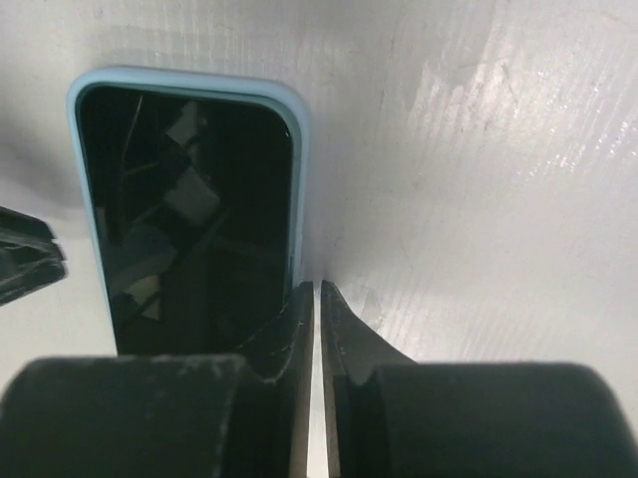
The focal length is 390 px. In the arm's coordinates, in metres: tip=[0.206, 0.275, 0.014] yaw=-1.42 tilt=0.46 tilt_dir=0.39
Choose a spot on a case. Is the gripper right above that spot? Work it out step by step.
Case: at (178, 79)
Spot straight below the gripper: (318, 284)
Gap right in the image: about -0.044 m
Gap up in the image: about 0.075 m
Image right, in the arm's axes = (cos(yaw), sin(yaw)) = (cos(-1.42), sin(-1.42)) = (0.150, -0.989)
Image up, in the arm's axes = (-sin(yaw), cos(yaw)) = (0.989, 0.150)
Move = gap right * image right + gap up * image up = -0.044 * (0.150, -0.989) + 0.075 * (0.989, 0.150) = (0.068, 0.055) m
Goal = tip + move = (0.206, 0.275) + (0.068, 0.055) = (0.274, 0.330) m
Length of the move = sqrt(0.068^2 + 0.055^2) = 0.087 m
Lined up (within 0.02 m)? 0.087 >= 0.02, so no
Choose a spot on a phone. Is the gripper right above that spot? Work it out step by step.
Phone: at (189, 210)
Spot straight below the gripper: (318, 284)
Gap right in the image: about -0.042 m
Gap up in the image: about 0.034 m
Image right, in the arm's axes = (cos(yaw), sin(yaw)) = (cos(-1.42), sin(-1.42)) = (0.150, -0.989)
Image up, in the arm's axes = (-sin(yaw), cos(yaw)) = (0.989, 0.150)
Move = gap right * image right + gap up * image up = -0.042 * (0.150, -0.989) + 0.034 * (0.989, 0.150) = (0.027, 0.047) m
Goal = tip + move = (0.206, 0.275) + (0.027, 0.047) = (0.233, 0.322) m
Length of the move = sqrt(0.027^2 + 0.047^2) = 0.054 m
Lined up (within 0.02 m)? 0.054 >= 0.02, so no
